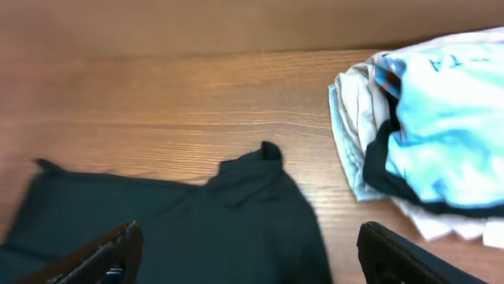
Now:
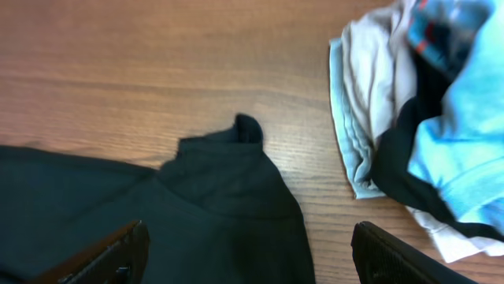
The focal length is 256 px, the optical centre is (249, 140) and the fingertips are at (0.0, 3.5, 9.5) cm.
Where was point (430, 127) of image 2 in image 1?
[395, 137]
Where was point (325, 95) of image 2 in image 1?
[328, 125]
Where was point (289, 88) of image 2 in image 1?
[300, 121]
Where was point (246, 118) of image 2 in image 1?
[269, 144]
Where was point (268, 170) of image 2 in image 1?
[288, 182]
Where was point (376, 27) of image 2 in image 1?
[358, 75]
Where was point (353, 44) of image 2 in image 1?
[342, 87]
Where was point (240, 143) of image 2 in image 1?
[265, 160]
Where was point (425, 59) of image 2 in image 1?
[389, 94]
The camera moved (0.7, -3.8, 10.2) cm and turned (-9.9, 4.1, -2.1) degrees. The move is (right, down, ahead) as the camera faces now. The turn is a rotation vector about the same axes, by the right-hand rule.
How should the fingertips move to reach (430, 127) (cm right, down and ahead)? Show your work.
Match in image 1: (395, 137)
Lens distortion: small
With the camera's turn undone = (395, 137) rotated by (9.9, -4.1, 2.1) degrees = (374, 98)
Shift in x = 374 − 430 = -56 px
Pixels from centre = 374 − 249 = 125 px
Depth = (focal length × move right − pixels from centre × move ahead) ÷ shift = (256 × 0.7 − 125 × 10.2) ÷ (-56) = (179.2 − 1275) ÷ (-56) = -1095.8 ÷ (-56) = 19.6 cm
Right of the camera = (x − centre x) × depth ÷ focal length = (430 − 249) × 19.6 ÷ 256 = 13.9 cm
Down from the camera = (y − centre y) × depth ÷ focal length = (127 − 140) × 19.6 ÷ 256 = -1.0 cm
Offset = (right, down, depth) − fingertips = (13.9, -1.0, 19.6) − (0.0, 3.5, 9.5) = (13.9, -4.5, 10.1) cm
If I closed now, would that point be between the fingertips? no
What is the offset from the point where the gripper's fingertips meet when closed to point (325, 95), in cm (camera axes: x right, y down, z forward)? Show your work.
Match in image 1: (328, 125)
Lens distortion: small
With the camera's turn undone = (328, 125) rotated by (9.9, -4.1, 2.1) degrees = (311, 83)
Shift in x = 311 − 325 = -14 px
Pixels from centre = 311 − 249 = 62 px
Depth = (focal length × move right − pixels from centre × move ahead) ÷ shift = (256 × 0.7 − 62 × 10.2) ÷ (-14) = (179.2 − 632.4) ÷ (-14) = -453.2 ÷ (-14) = 32.4 cm
Right of the camera = (x − centre x) × depth ÷ focal length = (325 − 249) × 32.4 ÷ 256 = 9.6 cm
Down from the camera = (y − centre y) × depth ÷ focal length = (95 − 140) × 32.4 ÷ 256 = -5.7 cm
Offset = (right, down, depth) − fingertips = (9.6, -5.7, 32.4) − (0.0, 3.5, 9.5) = (9.6, -9.2, 22.9) cm
If I closed now, would that point be between the fingertips? no
